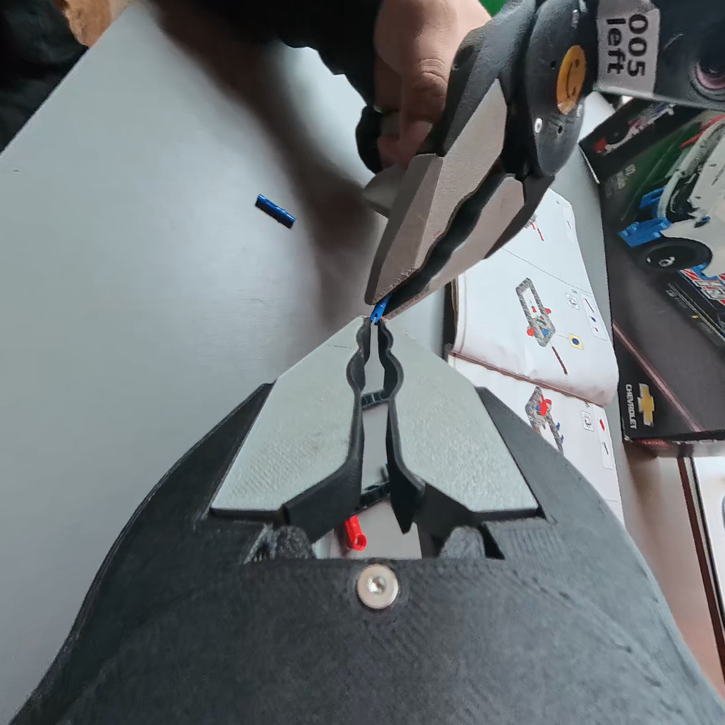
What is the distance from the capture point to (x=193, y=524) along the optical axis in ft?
0.21

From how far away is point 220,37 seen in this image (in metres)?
0.22

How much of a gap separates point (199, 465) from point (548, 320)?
30.9 cm

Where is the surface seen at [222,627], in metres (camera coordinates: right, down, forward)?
(-0.019, 0.035, 0.047)

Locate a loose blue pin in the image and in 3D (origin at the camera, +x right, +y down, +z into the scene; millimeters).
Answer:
(275, 211), at (-50, -89, 198)

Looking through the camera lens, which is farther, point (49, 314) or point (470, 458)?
point (49, 314)

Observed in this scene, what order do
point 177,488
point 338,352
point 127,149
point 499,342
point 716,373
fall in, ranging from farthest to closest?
point 716,373 → point 499,342 → point 127,149 → point 338,352 → point 177,488

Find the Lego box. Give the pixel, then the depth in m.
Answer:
[692,299], 0.314 m

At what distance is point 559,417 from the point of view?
0.27m

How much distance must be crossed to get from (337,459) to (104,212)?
6.67 inches

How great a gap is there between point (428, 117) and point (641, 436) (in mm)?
333

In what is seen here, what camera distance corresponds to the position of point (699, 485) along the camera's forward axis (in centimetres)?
36.6

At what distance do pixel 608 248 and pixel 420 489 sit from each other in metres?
0.49

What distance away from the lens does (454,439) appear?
0.08 metres

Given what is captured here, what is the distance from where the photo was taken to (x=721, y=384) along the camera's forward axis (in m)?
0.27

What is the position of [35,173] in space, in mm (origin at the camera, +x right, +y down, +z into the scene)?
(-142, -82, 151)

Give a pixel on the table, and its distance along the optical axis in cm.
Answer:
(125,299), 15.5 cm

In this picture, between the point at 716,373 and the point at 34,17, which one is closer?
the point at 34,17

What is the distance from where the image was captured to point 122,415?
0.14m

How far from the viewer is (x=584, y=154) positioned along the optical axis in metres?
0.47
